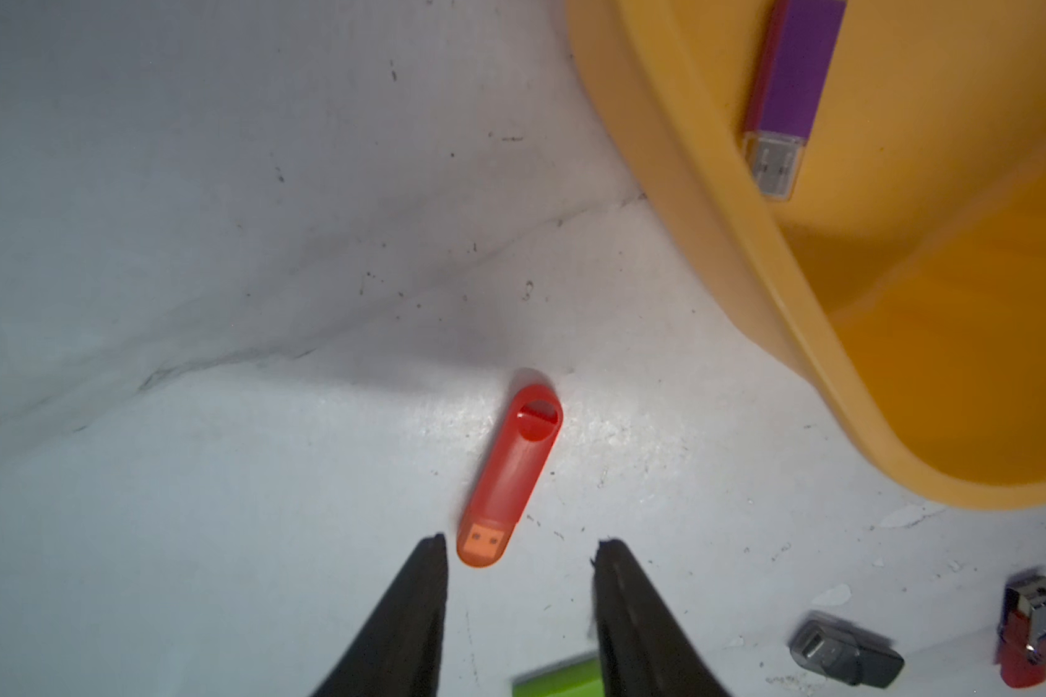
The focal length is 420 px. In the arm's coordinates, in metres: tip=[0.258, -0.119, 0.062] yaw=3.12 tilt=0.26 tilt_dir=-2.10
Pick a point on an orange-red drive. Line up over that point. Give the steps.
Orange-red drive: at (511, 468)
Spot straight below the gripper: (513, 465)
Error right in the picture: about -0.001 m
Error up in the picture: about -0.002 m
Picture right, in the arm's axes = (cos(yaw), sin(yaw)) = (cos(3.12), sin(3.12)) = (-1.000, 0.022)
Picture up, in the arm's axes = (-sin(yaw), cos(yaw)) = (-0.022, -1.000)
Move = error right * picture right + error up * picture up = -0.001 * (-1.000, 0.022) + (-0.002) * (-0.022, -1.000) = (0.001, 0.002) m
Target = tip + move = (0.258, -0.119) + (0.001, 0.002) = (0.259, -0.117) m
Length of the move = sqrt(0.001^2 + 0.002^2) = 0.002 m
Lined up already (within 0.02 m)? 0.002 < 0.02, so yes
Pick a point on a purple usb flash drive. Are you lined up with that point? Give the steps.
Purple usb flash drive: at (792, 70)
Spot straight below the gripper: (513, 465)
Error right in the picture: about 0.072 m
Error up in the picture: about 0.106 m
Picture right, in the arm's axes = (cos(yaw), sin(yaw)) = (cos(3.12), sin(3.12)) = (-1.000, 0.022)
Picture up, in the arm's axes = (-sin(yaw), cos(yaw)) = (-0.022, -1.000)
Move = error right * picture right + error up * picture up = 0.072 * (-1.000, 0.022) + 0.106 * (-0.022, -1.000) = (-0.074, -0.104) m
Target = tip + move = (0.258, -0.119) + (-0.074, -0.104) = (0.184, -0.223) m
Length of the move = sqrt((-0.074)^2 + (-0.104)^2) = 0.128 m
Lined up (within 0.02 m)? 0.128 >= 0.02, so no
